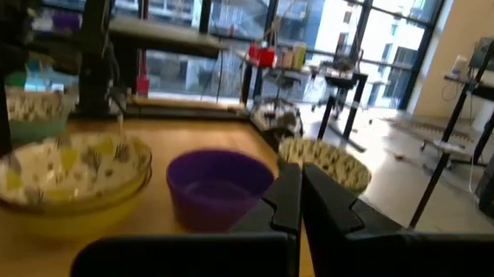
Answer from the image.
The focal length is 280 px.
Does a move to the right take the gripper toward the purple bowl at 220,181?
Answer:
no
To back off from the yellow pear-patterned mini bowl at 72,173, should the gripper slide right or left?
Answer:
right
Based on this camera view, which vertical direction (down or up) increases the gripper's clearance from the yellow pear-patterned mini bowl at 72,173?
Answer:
up
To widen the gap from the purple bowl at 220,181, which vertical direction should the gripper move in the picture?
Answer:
up
